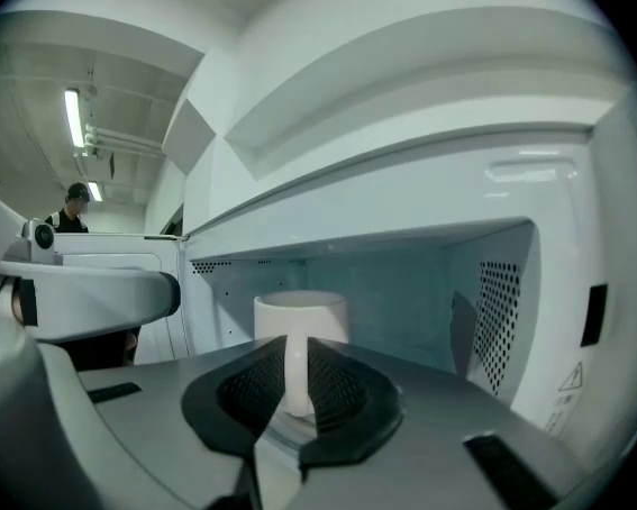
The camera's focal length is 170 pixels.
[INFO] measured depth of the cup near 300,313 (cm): 11
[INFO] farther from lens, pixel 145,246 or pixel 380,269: pixel 380,269
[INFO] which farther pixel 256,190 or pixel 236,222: pixel 256,190
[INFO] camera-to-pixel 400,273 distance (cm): 30
